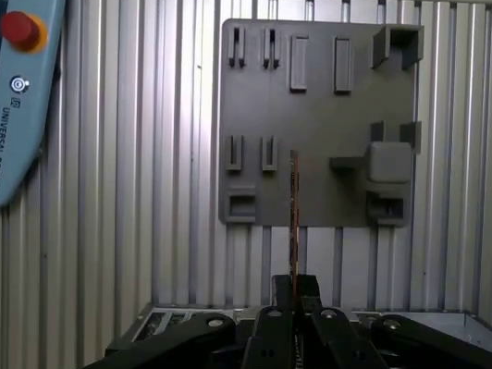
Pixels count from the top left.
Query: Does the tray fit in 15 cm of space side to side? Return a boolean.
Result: false
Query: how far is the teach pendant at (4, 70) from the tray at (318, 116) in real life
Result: 31.2 cm
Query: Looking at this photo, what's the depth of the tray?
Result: 38.7 cm
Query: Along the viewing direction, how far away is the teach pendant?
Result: 34.7 cm
